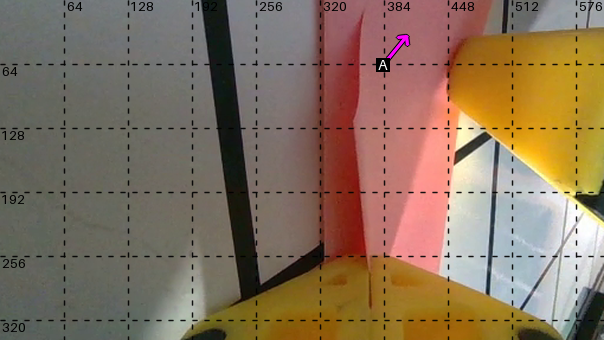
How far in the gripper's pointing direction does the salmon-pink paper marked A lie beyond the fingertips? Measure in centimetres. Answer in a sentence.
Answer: Projected onto the approach axis, the distance from the fingertips to the salmon-pink paper marked A comes to 2.4 cm.
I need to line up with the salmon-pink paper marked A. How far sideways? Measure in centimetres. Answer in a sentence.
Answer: Compared with the fingertips, the salmon-pink paper marked A sits off to the side by 0.9 cm to the right.
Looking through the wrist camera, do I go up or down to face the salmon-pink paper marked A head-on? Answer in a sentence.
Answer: To aim directly at the salmon-pink paper marked A, the end effector must shift, in its own camera frame, up.
